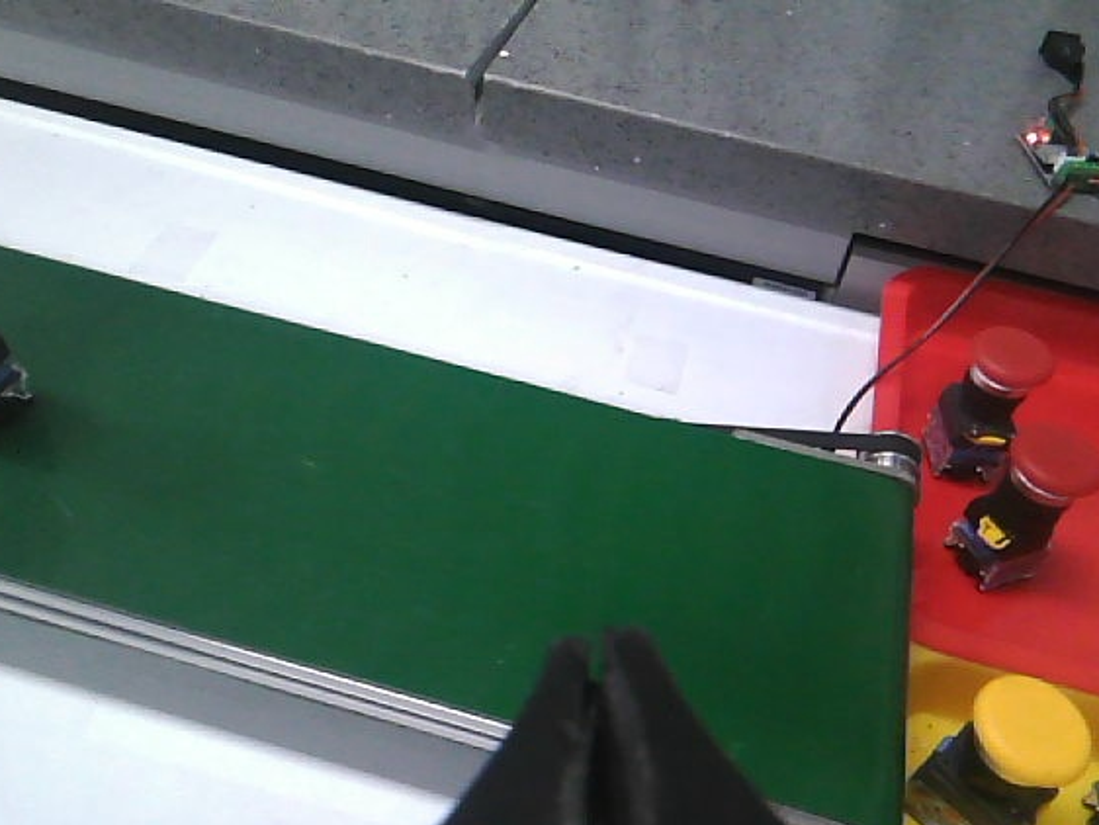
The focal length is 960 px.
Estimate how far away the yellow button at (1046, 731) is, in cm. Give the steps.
Physical size ≈ 3.5 cm
Edge pixels: (976, 731), (1088, 731)
Size in the image = 1088 − 976 = 112 px
Distance from the camera = focal length × physical size ÷ size in the image = 960 × 3.5 ÷ 112 = 30.0 cm
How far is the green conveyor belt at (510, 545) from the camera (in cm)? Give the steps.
Physical size ≈ 33.3 cm
Edge pixels: (34, 405), (905, 661)
Size in the image = √((905 − 34)² + (661 − 405)²) = 908 px
Distance from the camera = focal length × physical size ÷ size in the image = 960 × 33.3 ÷ 908 = 35.2 cm
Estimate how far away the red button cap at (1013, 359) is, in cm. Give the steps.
Physical size ≈ 3.4 cm
Edge pixels: (974, 359), (1053, 359)
Size in the image = 1053 − 974 = 79 px
Distance from the camera = focal length × physical size ÷ size in the image = 960 × 3.4 ÷ 79 = 41.3 cm
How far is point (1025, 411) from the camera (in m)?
0.518
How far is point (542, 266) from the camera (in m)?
0.565
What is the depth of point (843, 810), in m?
0.296
